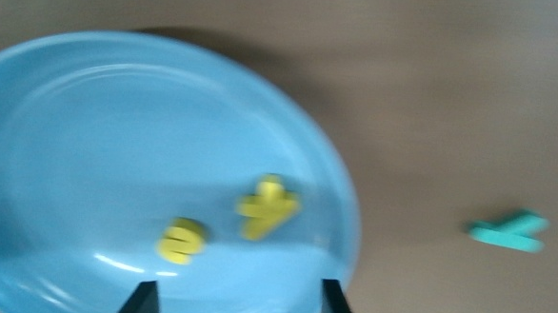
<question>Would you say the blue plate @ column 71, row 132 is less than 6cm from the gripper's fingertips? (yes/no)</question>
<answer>no</answer>
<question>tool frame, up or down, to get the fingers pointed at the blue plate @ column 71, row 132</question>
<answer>up</answer>
